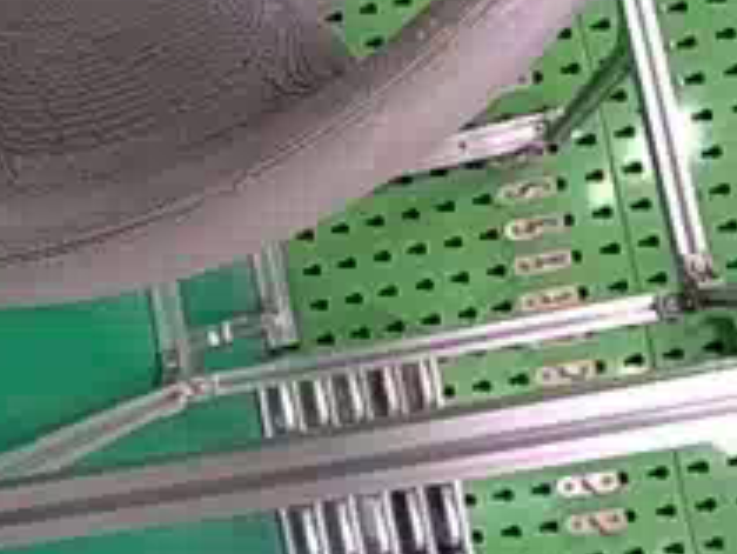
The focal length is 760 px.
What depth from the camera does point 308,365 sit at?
679 millimetres

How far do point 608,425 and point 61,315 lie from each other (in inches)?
13.94

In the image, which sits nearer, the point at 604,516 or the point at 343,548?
the point at 343,548

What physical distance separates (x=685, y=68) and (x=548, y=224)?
0.889 ft

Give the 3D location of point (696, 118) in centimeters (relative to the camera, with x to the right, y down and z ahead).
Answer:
(42.9, -21.1, 105.6)

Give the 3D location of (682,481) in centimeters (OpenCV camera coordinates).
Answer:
(40.7, 26.8, 105.5)

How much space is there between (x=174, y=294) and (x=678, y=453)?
0.734m

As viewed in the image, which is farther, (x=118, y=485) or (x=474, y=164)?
(x=474, y=164)

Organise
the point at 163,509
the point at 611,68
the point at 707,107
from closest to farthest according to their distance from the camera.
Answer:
1. the point at 163,509
2. the point at 611,68
3. the point at 707,107

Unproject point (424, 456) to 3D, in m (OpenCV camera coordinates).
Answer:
(0.017, 0.056, 0.244)

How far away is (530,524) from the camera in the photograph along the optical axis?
1.066 metres

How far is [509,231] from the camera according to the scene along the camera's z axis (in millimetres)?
1070

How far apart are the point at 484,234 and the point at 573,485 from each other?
1.169 feet

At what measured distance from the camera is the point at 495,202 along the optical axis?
3.518 feet

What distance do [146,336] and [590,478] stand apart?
27.08 inches

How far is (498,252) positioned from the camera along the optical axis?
1.071m

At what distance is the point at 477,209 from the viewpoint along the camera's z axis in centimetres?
107.3

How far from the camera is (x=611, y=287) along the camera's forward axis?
106.3 cm

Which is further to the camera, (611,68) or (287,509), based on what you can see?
(287,509)

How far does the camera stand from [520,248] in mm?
1069

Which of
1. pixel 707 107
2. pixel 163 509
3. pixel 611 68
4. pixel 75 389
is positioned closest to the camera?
pixel 163 509

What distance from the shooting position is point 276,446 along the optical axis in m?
0.248

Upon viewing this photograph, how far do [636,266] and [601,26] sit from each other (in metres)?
0.328
